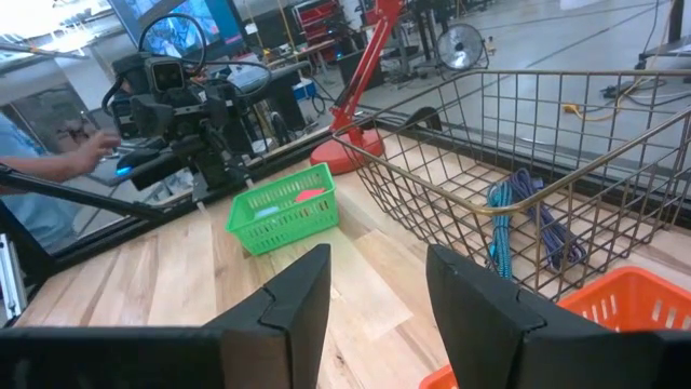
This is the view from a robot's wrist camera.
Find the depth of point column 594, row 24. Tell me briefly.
Relative to the camera, point column 594, row 24 sits at a depth of 363.3 centimetres.
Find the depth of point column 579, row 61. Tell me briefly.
Relative to the camera, point column 579, row 61 sits at a depth of 298.4 centimetres.
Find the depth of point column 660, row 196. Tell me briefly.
Relative to the camera, point column 660, row 196 sits at a depth of 31.0 centimetres.
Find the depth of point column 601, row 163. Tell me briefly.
Relative to the camera, point column 601, row 163 sits at a depth of 21.3 centimetres.
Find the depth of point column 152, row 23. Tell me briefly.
Relative to the camera, point column 152, row 23 sits at a depth of 116.0 centimetres.
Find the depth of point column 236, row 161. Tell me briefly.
Relative to the camera, point column 236, row 161 sits at a depth of 78.9 centimetres.
